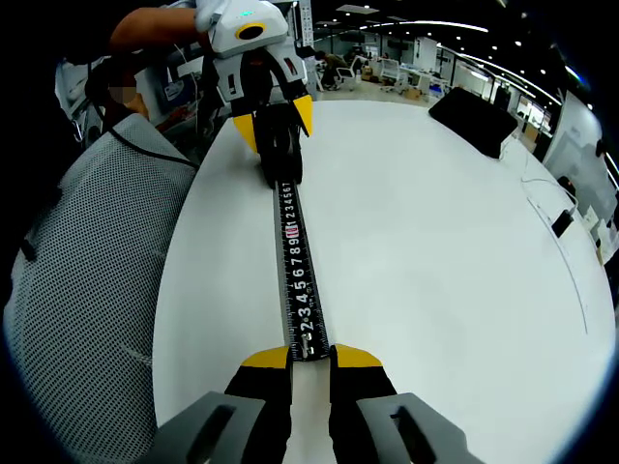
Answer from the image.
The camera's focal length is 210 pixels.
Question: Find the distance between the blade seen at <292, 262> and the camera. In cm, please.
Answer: 15.7 cm

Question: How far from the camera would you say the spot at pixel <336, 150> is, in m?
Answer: 0.272 m

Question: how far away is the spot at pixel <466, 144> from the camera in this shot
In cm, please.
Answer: 30.6 cm

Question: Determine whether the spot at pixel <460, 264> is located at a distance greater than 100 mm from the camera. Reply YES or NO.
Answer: YES

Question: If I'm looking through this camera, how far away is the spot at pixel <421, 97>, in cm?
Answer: 272.1 cm

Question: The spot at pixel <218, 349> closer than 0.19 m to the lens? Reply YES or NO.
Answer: YES

